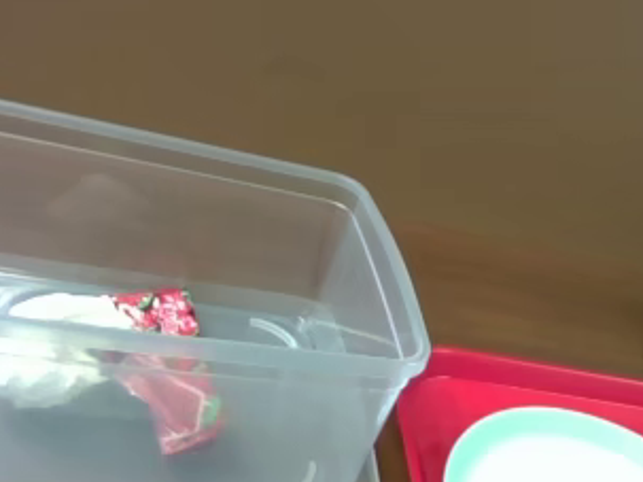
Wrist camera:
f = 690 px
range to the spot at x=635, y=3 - 55.8 centimetres.
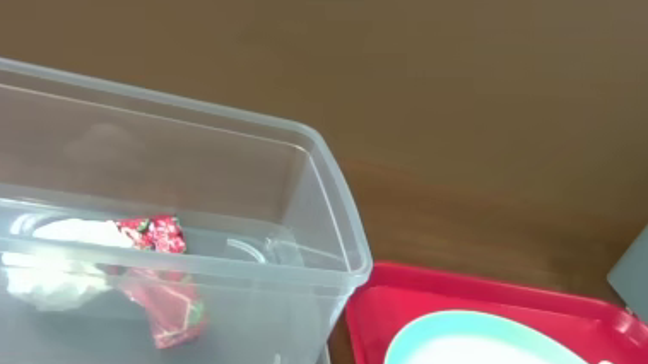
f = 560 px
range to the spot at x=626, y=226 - 73.0 centimetres.
